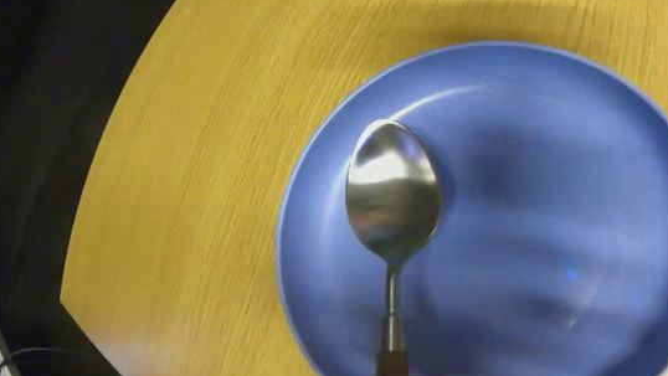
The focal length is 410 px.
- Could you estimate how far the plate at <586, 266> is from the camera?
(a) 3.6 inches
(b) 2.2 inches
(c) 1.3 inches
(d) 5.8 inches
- (d)
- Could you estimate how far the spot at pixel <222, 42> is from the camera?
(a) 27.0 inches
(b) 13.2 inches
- (b)
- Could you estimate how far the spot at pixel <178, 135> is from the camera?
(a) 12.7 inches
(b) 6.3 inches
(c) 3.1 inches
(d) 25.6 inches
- (a)
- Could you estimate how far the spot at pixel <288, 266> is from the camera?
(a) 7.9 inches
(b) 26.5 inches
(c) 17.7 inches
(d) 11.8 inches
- (a)
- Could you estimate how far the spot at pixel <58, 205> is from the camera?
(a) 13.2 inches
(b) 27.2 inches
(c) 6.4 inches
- (b)
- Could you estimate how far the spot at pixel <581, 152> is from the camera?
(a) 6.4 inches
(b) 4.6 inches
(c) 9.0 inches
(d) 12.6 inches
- (a)
